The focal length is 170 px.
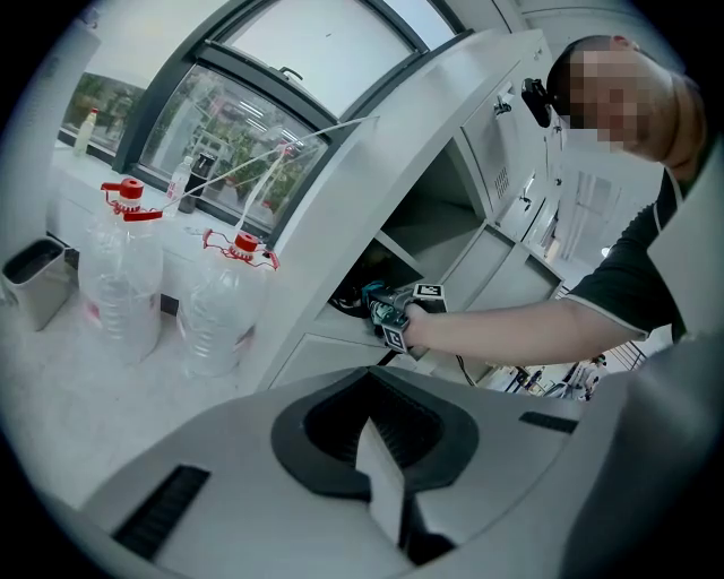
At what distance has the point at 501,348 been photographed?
0.200 meters

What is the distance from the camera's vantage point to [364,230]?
0.256 metres

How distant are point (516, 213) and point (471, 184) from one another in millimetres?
291

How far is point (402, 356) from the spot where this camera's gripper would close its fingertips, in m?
0.393

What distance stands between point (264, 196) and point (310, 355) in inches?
32.34

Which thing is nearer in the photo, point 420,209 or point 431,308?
point 431,308

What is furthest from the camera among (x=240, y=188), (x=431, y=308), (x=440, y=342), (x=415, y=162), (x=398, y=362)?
(x=240, y=188)

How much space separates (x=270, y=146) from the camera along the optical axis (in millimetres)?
625

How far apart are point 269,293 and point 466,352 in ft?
1.734

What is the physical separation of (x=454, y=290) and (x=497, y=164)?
0.336 m

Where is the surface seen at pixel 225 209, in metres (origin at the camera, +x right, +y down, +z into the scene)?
(-0.698, -0.391, 0.675)

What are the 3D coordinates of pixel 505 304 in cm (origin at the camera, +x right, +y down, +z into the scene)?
(34.6, 4.3, 35.0)

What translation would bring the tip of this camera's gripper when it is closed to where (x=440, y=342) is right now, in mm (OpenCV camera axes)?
(124, 41, 163)

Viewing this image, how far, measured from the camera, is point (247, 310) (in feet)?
1.516

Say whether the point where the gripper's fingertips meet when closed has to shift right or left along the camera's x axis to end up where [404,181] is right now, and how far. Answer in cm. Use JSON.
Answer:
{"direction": "right", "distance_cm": 5.4}

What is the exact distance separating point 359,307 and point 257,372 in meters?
0.327

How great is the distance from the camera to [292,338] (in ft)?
1.022

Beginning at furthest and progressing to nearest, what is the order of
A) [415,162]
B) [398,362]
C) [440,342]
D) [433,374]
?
[398,362] > [433,374] > [440,342] > [415,162]

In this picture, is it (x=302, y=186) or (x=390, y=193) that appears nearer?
(x=390, y=193)

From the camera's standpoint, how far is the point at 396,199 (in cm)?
24.9

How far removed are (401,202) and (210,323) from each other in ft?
2.651

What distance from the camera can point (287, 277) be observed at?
419 mm

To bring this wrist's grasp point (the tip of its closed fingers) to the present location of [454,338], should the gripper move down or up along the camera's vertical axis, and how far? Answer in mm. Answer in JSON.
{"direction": "down", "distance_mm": 31}

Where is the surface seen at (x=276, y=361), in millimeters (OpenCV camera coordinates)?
(-189, 160, 328)

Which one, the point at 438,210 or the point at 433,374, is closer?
the point at 433,374

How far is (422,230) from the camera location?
54.5cm

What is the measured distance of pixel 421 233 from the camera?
544mm
